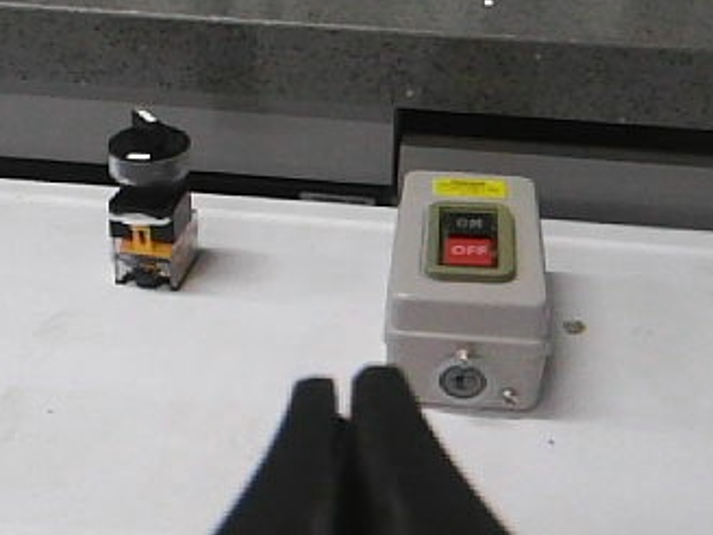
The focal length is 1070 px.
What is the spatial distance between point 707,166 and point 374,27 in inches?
6.72

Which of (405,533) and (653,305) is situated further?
(653,305)

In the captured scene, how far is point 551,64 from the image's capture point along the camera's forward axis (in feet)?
1.568

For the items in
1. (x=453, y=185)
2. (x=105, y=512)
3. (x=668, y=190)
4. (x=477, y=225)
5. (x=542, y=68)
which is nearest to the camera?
(x=105, y=512)

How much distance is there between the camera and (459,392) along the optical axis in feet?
1.308

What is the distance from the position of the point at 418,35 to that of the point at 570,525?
0.746 ft

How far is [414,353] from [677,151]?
19.6 cm

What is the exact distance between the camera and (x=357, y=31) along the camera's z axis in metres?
0.484

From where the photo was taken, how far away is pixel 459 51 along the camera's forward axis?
481 millimetres

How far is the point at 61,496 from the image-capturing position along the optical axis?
0.363 m

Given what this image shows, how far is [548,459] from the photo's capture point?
38.4 centimetres

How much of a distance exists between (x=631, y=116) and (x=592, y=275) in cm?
7.4

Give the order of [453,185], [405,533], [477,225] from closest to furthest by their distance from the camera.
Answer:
1. [405,533]
2. [477,225]
3. [453,185]

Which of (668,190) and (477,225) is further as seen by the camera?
(668,190)

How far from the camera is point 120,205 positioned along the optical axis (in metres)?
0.446

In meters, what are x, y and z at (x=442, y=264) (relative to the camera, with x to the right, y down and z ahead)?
(0.031, -0.001, 0.392)

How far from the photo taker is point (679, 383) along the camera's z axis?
423mm

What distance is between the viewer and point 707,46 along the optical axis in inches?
18.51

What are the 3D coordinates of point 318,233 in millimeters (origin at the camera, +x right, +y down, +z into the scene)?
(-18, -16, 513)

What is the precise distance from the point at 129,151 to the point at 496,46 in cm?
17.0

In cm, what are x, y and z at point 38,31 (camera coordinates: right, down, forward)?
(-15.2, -11.2, 50.2)

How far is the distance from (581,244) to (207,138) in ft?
0.626
